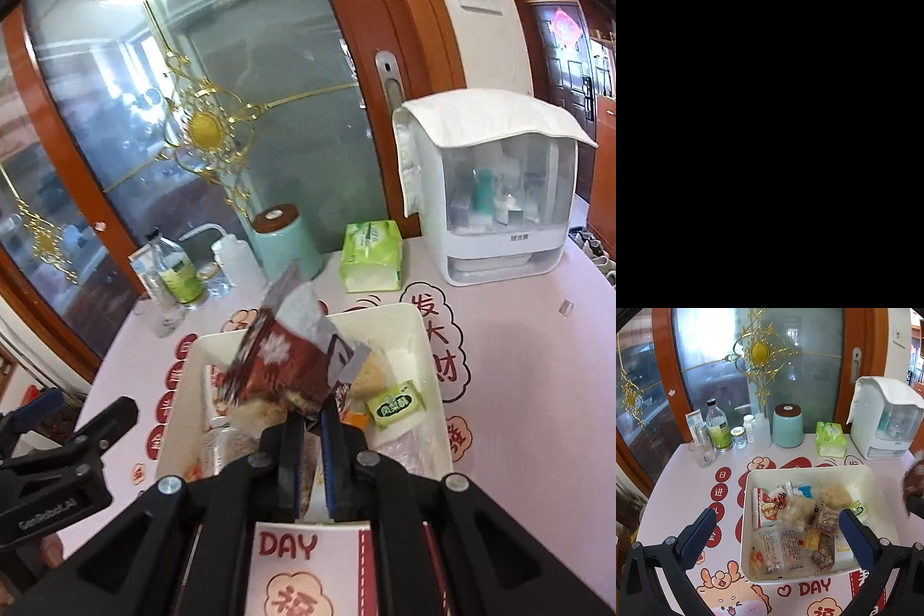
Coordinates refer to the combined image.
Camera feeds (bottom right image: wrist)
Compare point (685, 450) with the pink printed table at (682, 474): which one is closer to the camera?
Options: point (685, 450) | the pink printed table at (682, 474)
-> the pink printed table at (682, 474)
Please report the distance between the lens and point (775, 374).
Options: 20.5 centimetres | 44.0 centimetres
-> 44.0 centimetres
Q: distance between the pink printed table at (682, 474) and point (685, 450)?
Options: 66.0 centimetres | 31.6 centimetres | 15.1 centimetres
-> 15.1 centimetres
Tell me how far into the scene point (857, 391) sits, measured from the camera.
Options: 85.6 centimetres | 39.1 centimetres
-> 39.1 centimetres
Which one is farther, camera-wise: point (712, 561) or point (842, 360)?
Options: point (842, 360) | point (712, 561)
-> point (842, 360)
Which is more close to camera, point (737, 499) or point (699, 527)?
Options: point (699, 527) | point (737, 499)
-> point (699, 527)
